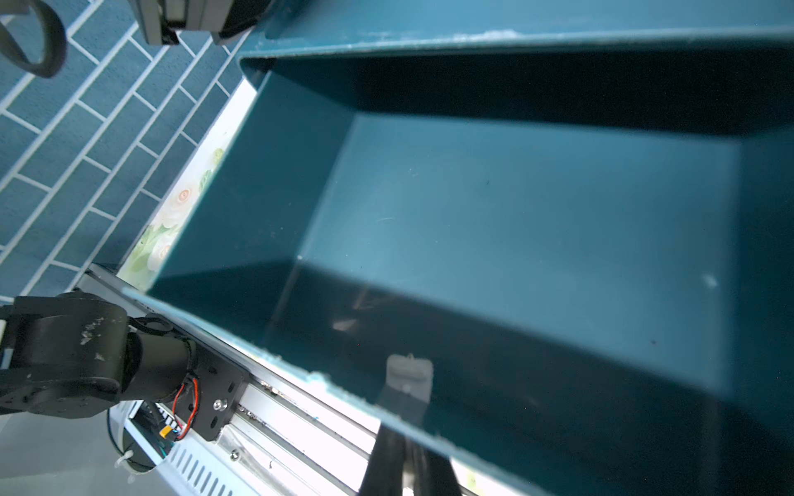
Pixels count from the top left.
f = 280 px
Would a 3 centimetres advance of the TCP along its approach vector fall short of the shallow teal plastic drawer at (515,206)? (yes/no)
yes
The shallow teal plastic drawer at (515,206) sits on which side of the fingers, left or right?
right
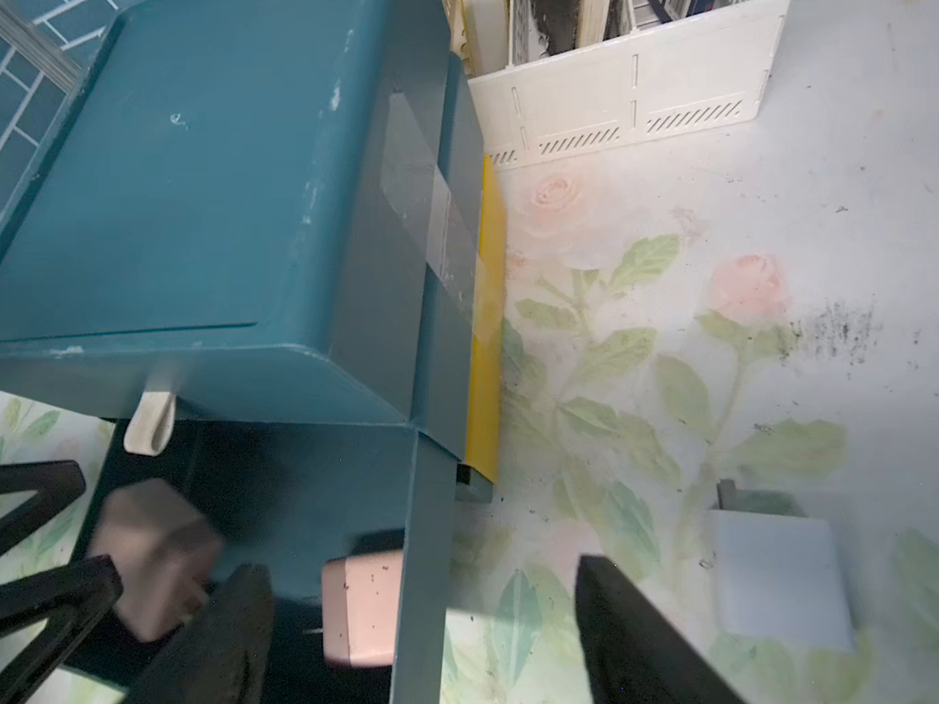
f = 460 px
Would a 14 centimetres advance of the TCP along its approach vector fall short of the white plug at (777,575)? (yes/no)
no
The white plug at (777,575) sits on which side of the fingers, left or right?
right
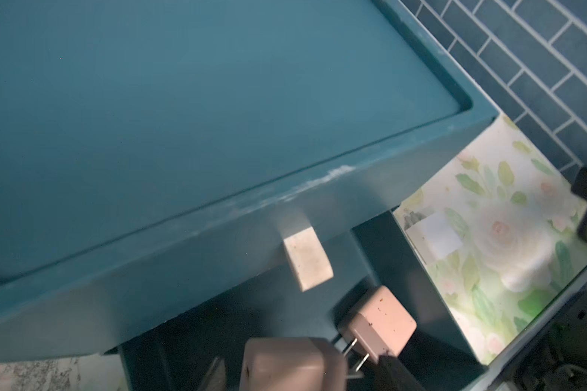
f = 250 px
Would a 40 centimetres advance of the TCP along its approach vector fall short of the white plug? (yes/no)
no
The white plug sits on which side of the fingers, left or right?
right
